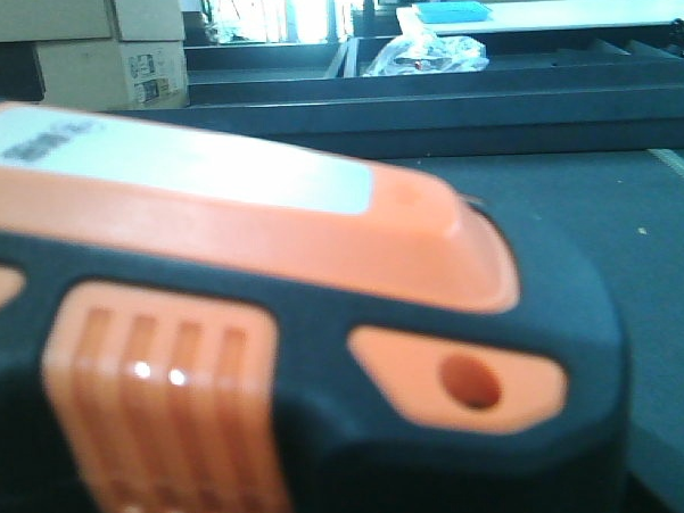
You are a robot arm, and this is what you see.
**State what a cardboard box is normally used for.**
A cardboard box is normally used for packing, storing or shipping things.

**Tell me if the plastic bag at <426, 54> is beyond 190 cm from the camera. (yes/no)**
no

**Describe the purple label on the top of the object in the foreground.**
The label on the top of the foreground object is white, not purple.

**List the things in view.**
Orange and black device, cardboard boxes, clear plastic bag, blue object, white surface, dark frame

